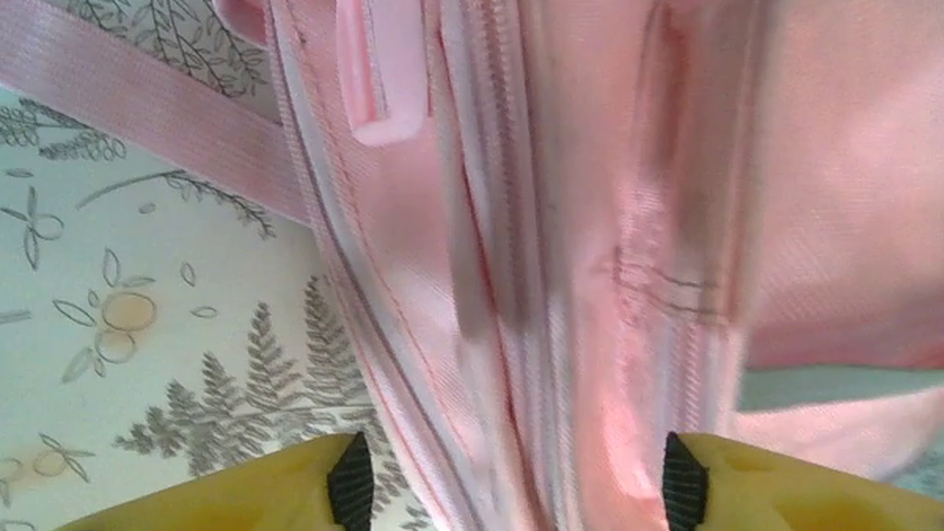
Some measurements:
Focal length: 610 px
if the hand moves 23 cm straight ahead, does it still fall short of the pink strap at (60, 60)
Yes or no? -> no
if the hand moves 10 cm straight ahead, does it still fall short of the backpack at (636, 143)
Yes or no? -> no
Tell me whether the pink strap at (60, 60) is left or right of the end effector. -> Left, no doubt.
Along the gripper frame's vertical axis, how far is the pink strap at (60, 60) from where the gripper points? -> You'd move 4.4 cm up.
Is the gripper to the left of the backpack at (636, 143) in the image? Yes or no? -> yes
